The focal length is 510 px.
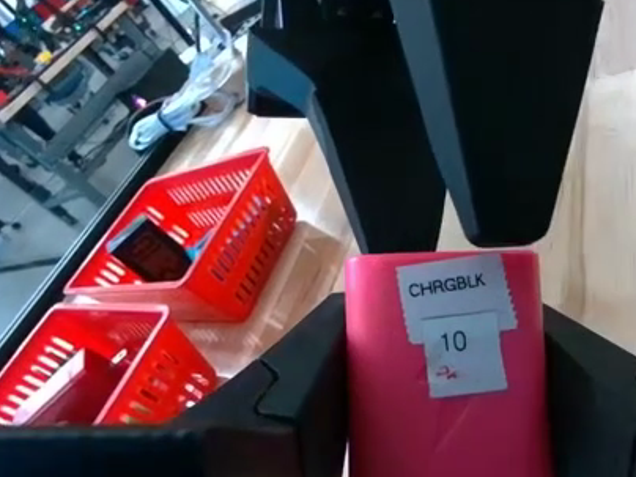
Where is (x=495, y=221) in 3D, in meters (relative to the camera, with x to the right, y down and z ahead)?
(0.025, -0.002, 0.068)

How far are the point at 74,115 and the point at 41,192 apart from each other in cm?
54.9

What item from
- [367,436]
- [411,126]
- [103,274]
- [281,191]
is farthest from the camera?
[103,274]

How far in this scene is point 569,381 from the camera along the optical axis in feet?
0.229

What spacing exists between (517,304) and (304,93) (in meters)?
0.080

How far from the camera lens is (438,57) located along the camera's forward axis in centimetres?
6.7

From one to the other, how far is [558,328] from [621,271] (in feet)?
0.467

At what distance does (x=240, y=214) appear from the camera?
324mm

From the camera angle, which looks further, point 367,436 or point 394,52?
point 394,52

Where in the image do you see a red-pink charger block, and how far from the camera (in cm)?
[447, 377], 7.5 cm

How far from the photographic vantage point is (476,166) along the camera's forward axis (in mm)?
68

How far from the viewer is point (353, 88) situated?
0.127m

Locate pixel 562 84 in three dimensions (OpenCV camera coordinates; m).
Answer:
(0.035, -0.022, 0.069)

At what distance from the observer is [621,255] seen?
0.660ft

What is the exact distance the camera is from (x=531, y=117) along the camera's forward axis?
6.9 centimetres

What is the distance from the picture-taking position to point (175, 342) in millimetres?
284

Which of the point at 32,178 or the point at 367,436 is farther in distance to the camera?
the point at 32,178

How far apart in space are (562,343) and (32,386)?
1.234 feet
